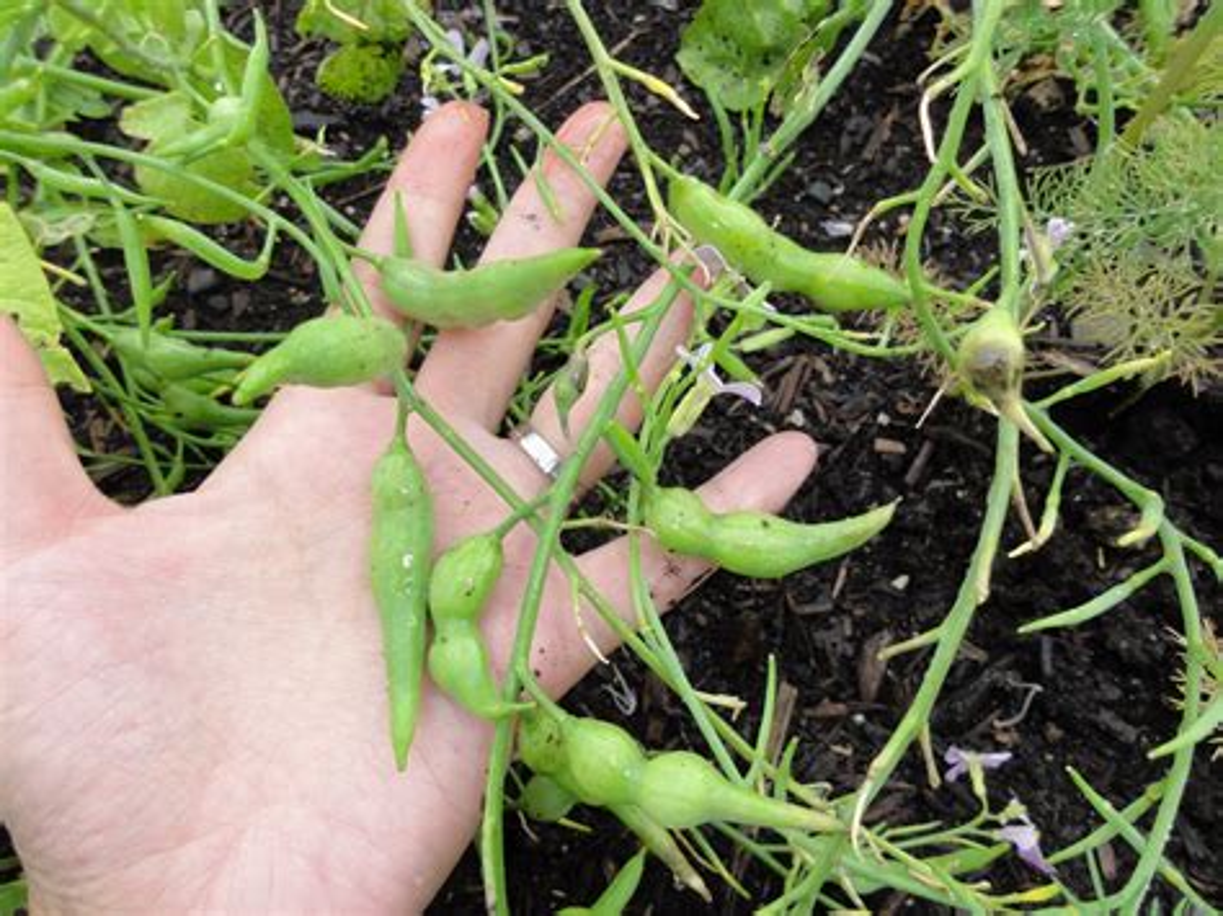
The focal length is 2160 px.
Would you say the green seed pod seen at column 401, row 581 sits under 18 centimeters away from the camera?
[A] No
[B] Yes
[A] No

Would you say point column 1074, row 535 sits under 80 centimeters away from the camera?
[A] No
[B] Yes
[B] Yes

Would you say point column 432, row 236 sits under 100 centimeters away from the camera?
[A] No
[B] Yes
[B] Yes

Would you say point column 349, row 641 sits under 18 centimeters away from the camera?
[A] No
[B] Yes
[A] No

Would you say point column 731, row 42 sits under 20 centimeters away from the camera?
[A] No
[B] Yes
[A] No

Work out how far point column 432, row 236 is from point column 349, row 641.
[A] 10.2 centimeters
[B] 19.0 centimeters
[A] 10.2 centimeters

